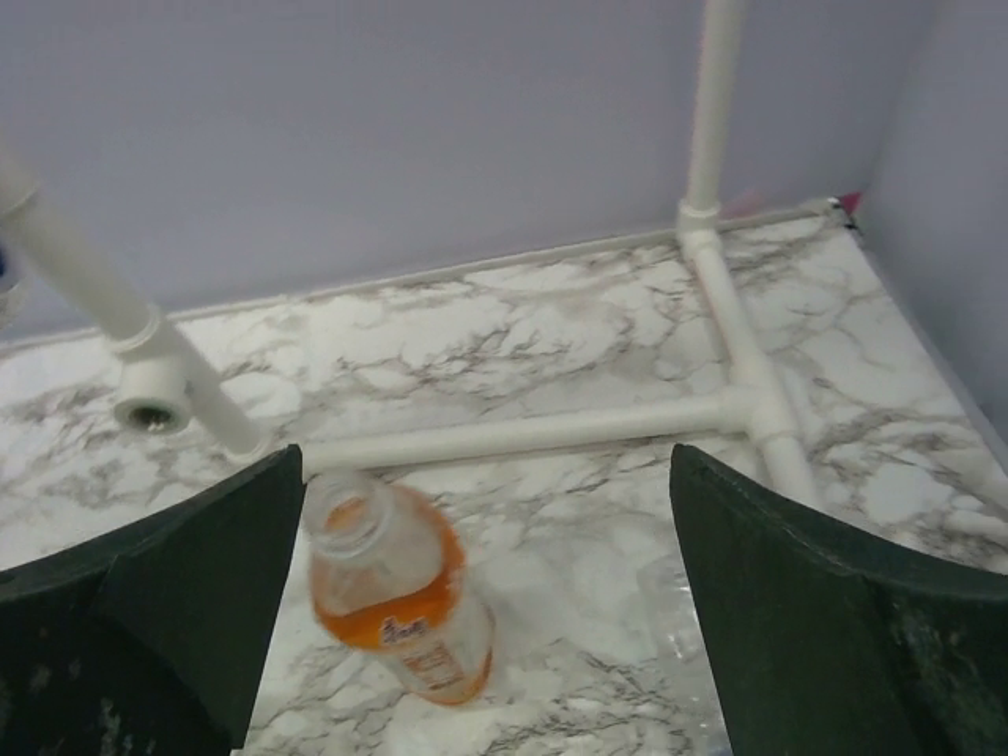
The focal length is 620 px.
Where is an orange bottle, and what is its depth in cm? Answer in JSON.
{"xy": [394, 594], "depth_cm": 22.7}
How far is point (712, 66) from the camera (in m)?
0.419
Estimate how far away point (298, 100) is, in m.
0.454
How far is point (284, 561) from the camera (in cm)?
13.7
